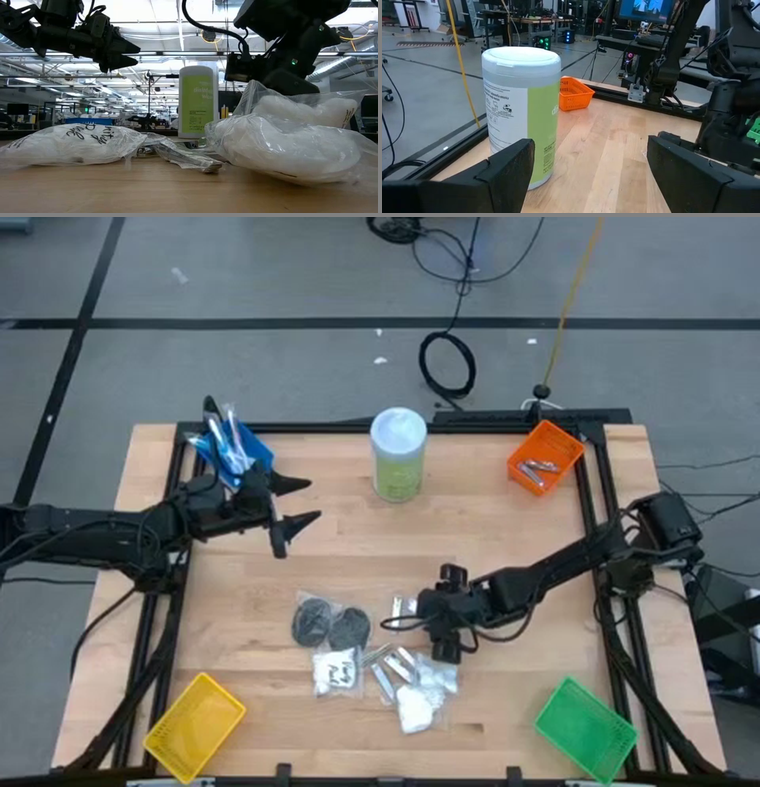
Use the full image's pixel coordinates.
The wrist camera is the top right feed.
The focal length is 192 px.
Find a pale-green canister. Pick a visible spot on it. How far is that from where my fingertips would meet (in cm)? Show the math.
Where the fingertips would meet: pixel (590, 141), depth ≈ 11.0 cm
Pale-green canister: pixel (521, 112), depth ≈ 24.7 cm
Ahead = object depth − fingertip depth = 24.7 − 11.0 = 13.7 cm
Right of the fingertips ≈ -7.6 cm
Down from the fingertips ≈ -1.4 cm
Total distance = √(ahead² + right² + down²) = √(13.7² + (-7.6)² + (-1.4)²) = 15.7 cm
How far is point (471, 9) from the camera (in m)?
4.686
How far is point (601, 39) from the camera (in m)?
1.237
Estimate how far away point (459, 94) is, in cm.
245.6
